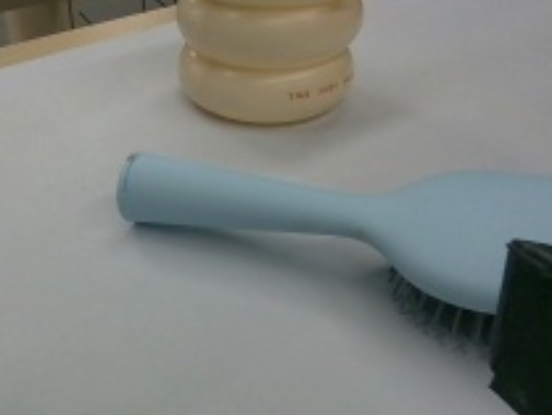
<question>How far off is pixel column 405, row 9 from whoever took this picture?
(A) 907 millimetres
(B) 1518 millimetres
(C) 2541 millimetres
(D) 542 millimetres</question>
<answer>D</answer>
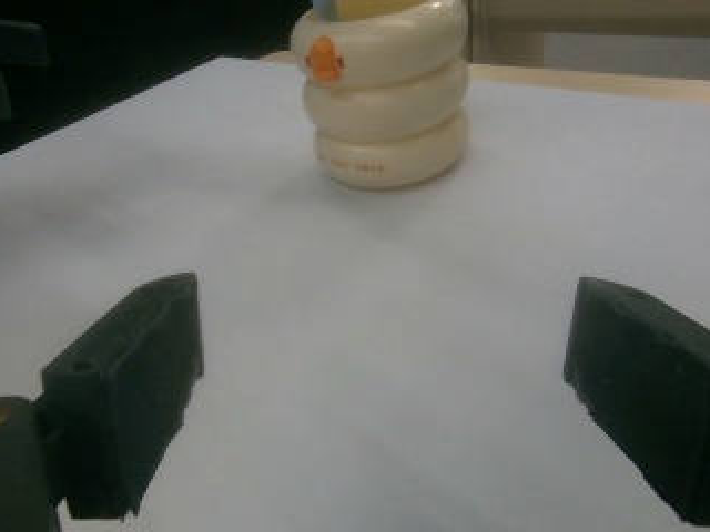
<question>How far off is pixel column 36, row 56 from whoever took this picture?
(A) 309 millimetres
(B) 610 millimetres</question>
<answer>A</answer>
